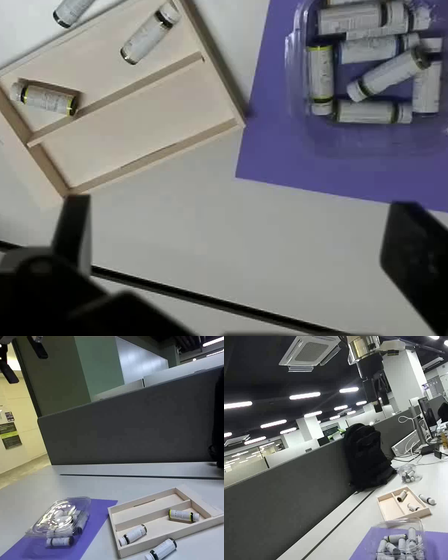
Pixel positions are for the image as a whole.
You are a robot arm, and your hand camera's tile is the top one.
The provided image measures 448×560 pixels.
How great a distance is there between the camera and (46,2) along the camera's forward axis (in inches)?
22.80

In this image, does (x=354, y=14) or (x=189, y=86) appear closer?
(x=354, y=14)

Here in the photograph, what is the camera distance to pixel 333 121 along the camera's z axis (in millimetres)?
617

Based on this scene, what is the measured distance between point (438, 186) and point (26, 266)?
0.625 m

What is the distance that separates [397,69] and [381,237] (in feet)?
0.759

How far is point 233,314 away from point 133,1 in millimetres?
451

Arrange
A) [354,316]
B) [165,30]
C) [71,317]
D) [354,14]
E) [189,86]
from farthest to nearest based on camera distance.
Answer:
[354,316], [189,86], [165,30], [354,14], [71,317]

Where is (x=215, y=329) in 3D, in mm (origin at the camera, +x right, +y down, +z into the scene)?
(-15, 230, 795)

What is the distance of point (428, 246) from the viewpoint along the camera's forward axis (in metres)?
0.146

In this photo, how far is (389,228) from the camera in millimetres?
169

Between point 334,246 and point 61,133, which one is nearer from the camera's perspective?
point 61,133

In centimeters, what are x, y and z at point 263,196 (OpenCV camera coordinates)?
(4.6, 3.5, 68.7)

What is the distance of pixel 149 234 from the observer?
72.5 centimetres

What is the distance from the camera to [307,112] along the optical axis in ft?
2.039

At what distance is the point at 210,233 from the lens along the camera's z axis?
71.8 cm

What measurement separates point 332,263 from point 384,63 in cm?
27.6

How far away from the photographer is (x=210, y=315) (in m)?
0.784

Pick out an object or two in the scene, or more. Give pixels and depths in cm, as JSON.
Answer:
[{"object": "box", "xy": [136, 135], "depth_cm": 64.7}, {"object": "dark-banded bottle", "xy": [147, 37], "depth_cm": 57.2}, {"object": "yellow-banded bottle", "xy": [50, 98], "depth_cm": 60.8}]
